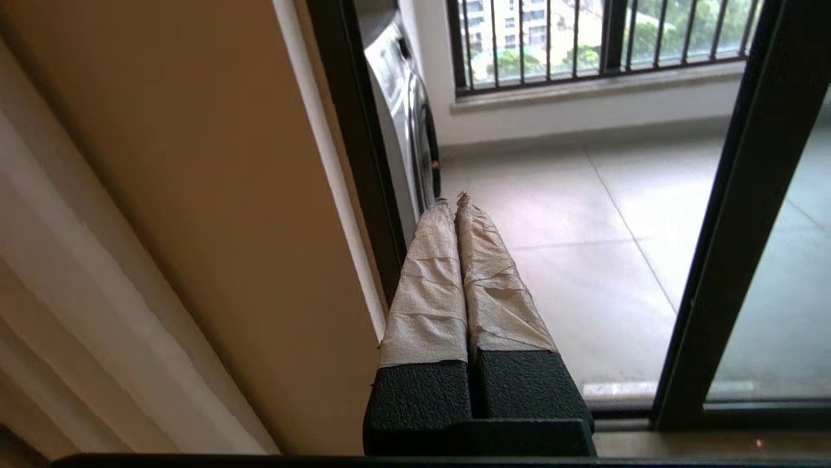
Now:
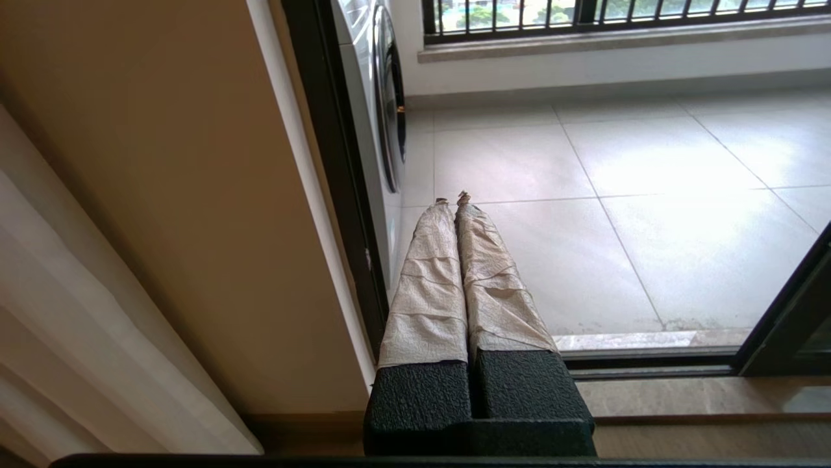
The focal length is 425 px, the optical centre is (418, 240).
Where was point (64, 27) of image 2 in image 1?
[161, 136]
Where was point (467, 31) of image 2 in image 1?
[497, 84]
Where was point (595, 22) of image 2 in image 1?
[621, 68]
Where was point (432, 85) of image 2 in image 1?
[465, 135]
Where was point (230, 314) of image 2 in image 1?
[281, 367]
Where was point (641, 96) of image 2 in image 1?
[674, 136]
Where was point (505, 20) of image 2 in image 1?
[533, 71]
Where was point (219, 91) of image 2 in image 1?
[280, 178]
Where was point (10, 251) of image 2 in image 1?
[108, 319]
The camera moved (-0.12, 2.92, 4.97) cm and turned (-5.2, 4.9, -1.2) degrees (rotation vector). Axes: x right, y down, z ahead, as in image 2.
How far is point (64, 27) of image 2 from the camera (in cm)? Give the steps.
Same point in image 1: (161, 136)
Lens distortion: small
Without the rotation = (161, 136) rotated by (5.2, -4.9, 1.2) degrees = (103, 80)
Disparity in y = 80 - 27 = 53 px
Pixels from centre = 80 - 240 = -160 px
Depth = (focal length * move down - pixels from centre * move ahead) / disparity = (425 * 2.92 - (-160) * 4.97) / 53 = (1241 - (-795.2)) / 53 = 2036.2 / 53 = 38.4 cm
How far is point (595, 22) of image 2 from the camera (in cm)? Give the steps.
Same point in image 1: (621, 68)
Lens distortion: small
Without the rotation = (621, 68) rotated by (5.2, -4.9, 1.2) degrees = (589, 33)
Disparity in y = 33 - 22 = 11 px
Pixels from centre = 33 - 240 = -207 px
Depth = (focal length * move down - pixels from centre * move ahead) / disparity = (425 * 2.92 - (-207) * 4.97) / 11 = (1241 - (-1028.79)) / 11 = 2269.79 / 11 = 206.3 cm
